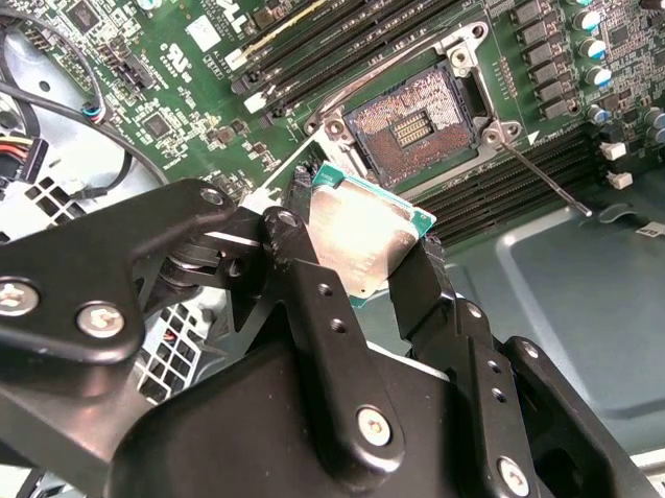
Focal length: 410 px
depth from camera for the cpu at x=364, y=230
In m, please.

0.145 m.

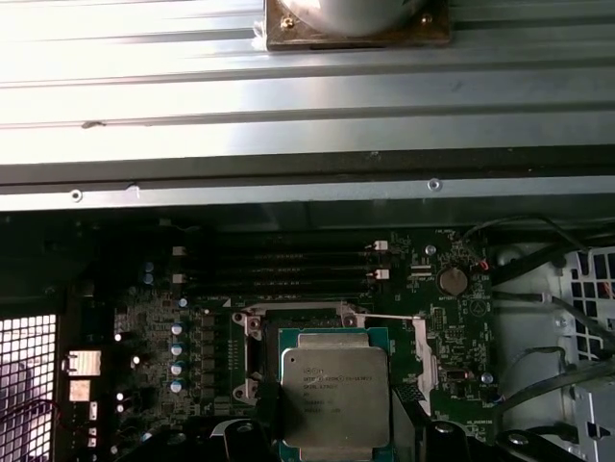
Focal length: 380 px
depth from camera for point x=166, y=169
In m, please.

0.145 m.

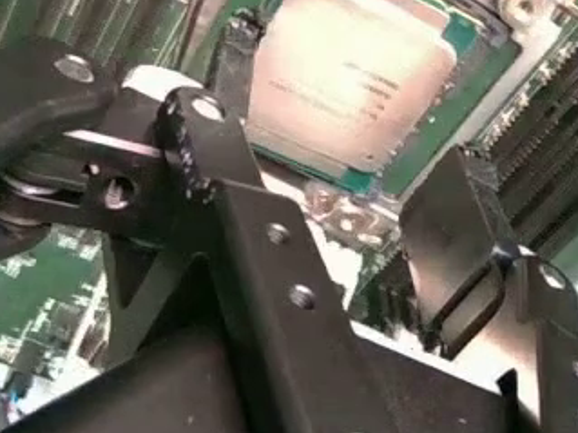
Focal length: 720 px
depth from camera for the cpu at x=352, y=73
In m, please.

0.161 m.

